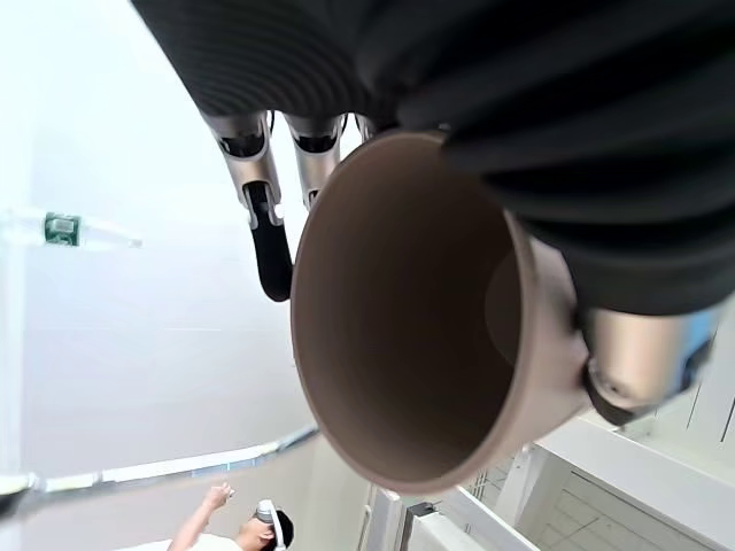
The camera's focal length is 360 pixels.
Input: What's the depth to the surface at (353, 405), in cm? Digits only.
Output: 12.2
Input: Compute the depth difference, the surface at (339, 200) minus the surface at (642, 217). In cm, please. Digits only.
Output: 6.5
Input: From the camera, how far is the surface at (527, 268), in cm? Digits only.
Output: 6.1
Input: does the surface at (324, 234) sit further than 4.9 cm away from the lens
Return a boolean.
Output: True
Input: Compute the depth of the surface at (521, 240) in camera coordinates. In cm, please. Digits only.
Output: 6.1
Input: What's the camera depth reading for the surface at (339, 168), in cm? Digits only.
Output: 10.1
Input: Estimate the distance that separates the surface at (642, 217) and the surface at (353, 405). In cm, please. Digits only.
Output: 9.9
